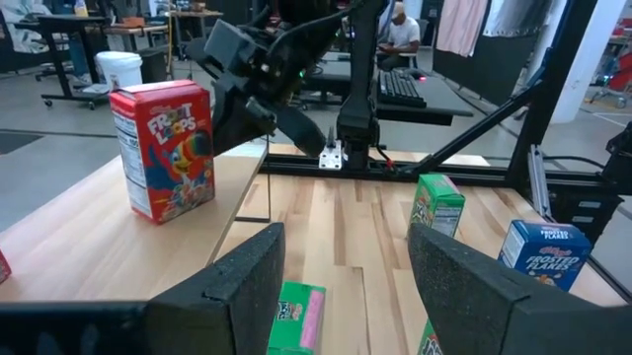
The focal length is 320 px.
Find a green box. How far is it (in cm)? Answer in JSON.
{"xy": [439, 200], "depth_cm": 43.1}
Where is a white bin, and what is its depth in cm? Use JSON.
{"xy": [119, 63], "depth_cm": 343.7}
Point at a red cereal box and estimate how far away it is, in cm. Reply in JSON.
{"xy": [161, 109], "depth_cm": 26.9}
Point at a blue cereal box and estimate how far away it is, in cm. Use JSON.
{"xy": [545, 250], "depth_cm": 35.9}
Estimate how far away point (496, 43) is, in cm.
435.2
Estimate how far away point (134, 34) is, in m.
3.756
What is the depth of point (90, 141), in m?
2.869
